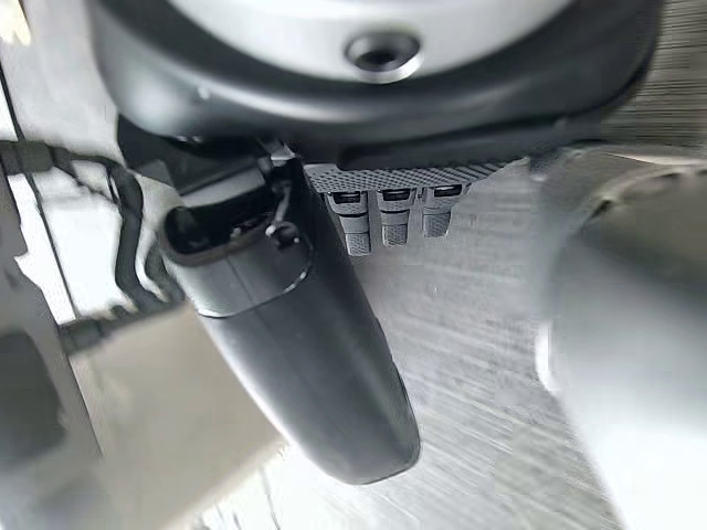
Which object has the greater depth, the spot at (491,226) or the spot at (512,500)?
the spot at (512,500)

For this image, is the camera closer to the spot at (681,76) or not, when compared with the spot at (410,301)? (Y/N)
Y

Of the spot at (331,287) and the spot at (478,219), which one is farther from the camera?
the spot at (478,219)

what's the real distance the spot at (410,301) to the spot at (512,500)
roughly 17 inches

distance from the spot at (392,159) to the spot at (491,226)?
roughly 21 inches

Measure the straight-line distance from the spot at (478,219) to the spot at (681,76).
roughly 11 inches

